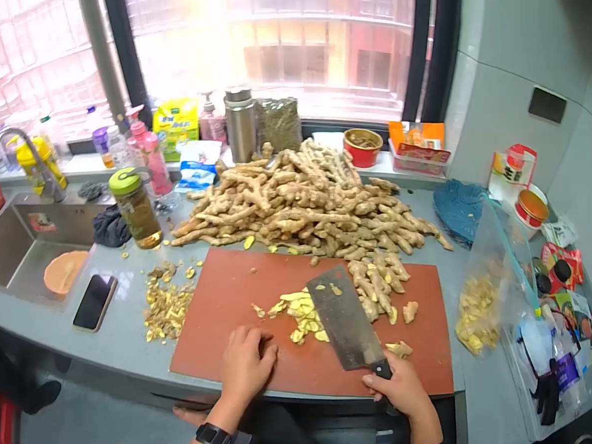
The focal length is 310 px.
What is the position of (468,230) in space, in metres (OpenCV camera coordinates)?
(0.487, 0.019, 0.759)

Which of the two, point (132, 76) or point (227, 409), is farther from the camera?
point (132, 76)

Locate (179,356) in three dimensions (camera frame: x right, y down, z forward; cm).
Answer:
(-20.9, 25.2, 50.0)

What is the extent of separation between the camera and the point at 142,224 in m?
0.639

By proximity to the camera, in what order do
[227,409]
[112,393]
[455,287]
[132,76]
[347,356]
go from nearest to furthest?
[227,409], [347,356], [455,287], [132,76], [112,393]

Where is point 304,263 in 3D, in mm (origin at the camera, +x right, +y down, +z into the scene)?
(18, 90, 660)

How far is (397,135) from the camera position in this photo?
890 mm

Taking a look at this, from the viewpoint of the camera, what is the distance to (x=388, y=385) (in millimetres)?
428

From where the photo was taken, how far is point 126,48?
70.2 cm

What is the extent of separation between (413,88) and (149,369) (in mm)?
987

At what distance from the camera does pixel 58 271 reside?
801 millimetres

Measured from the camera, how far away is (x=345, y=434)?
0.932m

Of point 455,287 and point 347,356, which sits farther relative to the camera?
point 455,287

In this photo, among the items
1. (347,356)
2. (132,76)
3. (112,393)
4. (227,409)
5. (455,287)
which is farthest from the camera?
(112,393)

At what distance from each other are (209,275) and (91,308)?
0.288m

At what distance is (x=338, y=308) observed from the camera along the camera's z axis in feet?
1.637

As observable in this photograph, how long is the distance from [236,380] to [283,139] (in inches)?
26.08

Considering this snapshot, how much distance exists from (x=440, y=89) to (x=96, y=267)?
43.18 inches

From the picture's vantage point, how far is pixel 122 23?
0.643 metres

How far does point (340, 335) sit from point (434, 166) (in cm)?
62.8

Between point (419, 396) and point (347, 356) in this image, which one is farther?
point (347, 356)

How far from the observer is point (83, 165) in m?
0.898

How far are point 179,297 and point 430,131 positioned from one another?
86.3 cm
